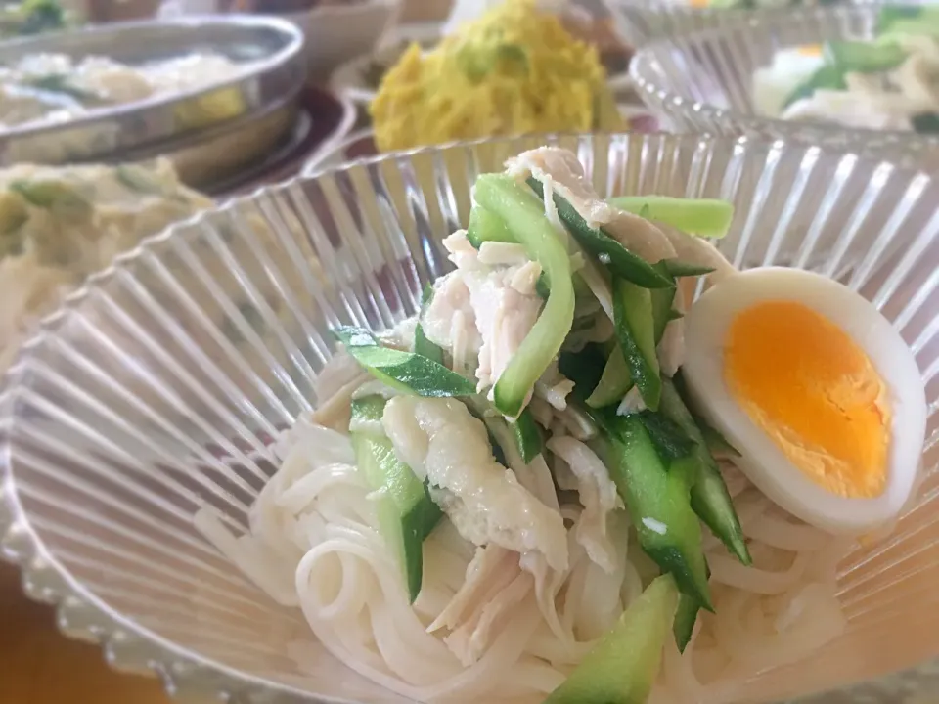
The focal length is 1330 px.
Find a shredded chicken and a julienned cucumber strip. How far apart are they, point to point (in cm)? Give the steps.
Shredded chicken: at (471, 478), depth ~ 22.2 cm
Julienned cucumber strip: at (558, 280), depth ~ 22.2 cm
Difference in the image plane ~ 3.6 cm
Depth difference = 22.2 - 22.2 = 0.0 cm
Straight-line distance = sqrt(difference in the image plane**2 + depth difference**2) = sqrt(3.6**2 + 0.0**2) = 3.6 cm
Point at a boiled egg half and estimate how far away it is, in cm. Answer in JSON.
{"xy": [810, 395], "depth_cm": 24.5}
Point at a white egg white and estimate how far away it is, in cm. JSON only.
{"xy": [759, 443], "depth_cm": 23.4}
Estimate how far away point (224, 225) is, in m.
0.287
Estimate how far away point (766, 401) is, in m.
0.241
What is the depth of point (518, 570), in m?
0.225
